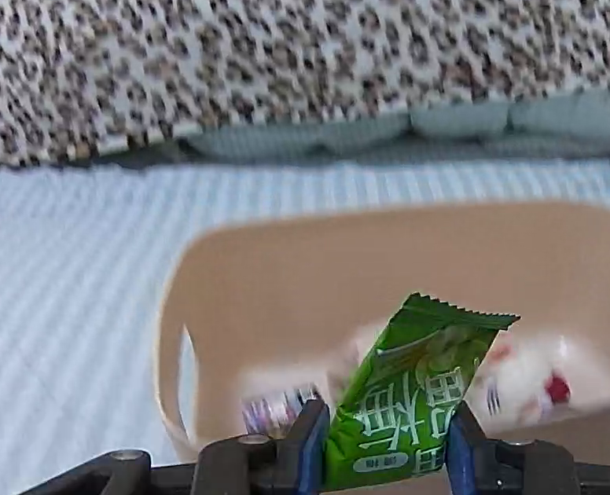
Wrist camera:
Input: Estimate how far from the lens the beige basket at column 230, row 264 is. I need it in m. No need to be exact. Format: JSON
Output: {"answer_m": 0.38}
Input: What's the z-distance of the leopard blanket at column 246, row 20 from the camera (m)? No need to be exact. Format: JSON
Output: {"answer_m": 0.67}
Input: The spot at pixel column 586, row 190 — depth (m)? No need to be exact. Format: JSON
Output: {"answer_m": 0.68}
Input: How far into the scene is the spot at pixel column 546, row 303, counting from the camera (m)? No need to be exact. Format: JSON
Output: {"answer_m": 0.41}
